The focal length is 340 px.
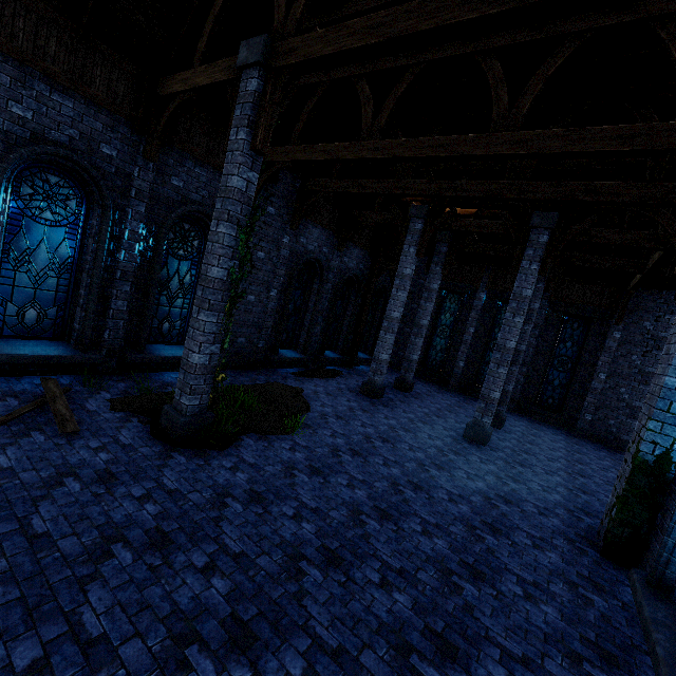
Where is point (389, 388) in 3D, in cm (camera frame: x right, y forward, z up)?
(232, 1532, -227)

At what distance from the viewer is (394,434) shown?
953 centimetres

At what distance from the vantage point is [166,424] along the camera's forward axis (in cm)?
632

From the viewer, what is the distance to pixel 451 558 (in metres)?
4.98

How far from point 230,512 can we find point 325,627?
1958mm

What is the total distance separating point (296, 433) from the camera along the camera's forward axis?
7910 mm

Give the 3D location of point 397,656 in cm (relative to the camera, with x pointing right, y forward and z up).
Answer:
(59, 334, -315)

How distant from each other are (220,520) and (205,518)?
195mm

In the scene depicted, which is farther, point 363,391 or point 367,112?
point 363,391

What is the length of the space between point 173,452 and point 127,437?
890 millimetres

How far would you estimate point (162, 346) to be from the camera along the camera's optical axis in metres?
9.75

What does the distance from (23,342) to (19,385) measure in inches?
39.7

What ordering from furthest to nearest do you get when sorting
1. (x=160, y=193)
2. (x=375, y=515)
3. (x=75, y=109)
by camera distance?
(x=160, y=193) → (x=75, y=109) → (x=375, y=515)

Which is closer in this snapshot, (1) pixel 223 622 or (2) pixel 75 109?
(1) pixel 223 622

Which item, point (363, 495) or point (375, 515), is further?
point (363, 495)

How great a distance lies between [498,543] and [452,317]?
15156 mm

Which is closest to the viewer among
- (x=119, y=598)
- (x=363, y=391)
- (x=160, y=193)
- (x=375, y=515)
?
(x=119, y=598)

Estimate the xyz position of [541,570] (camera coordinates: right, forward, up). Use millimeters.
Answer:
(3144, 5227, -3601)

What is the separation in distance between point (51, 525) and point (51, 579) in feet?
2.57

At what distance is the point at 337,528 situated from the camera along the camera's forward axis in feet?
16.4

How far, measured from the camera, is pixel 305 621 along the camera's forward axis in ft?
11.3

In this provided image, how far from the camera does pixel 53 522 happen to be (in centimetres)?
385

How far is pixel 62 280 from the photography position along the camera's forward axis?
764cm
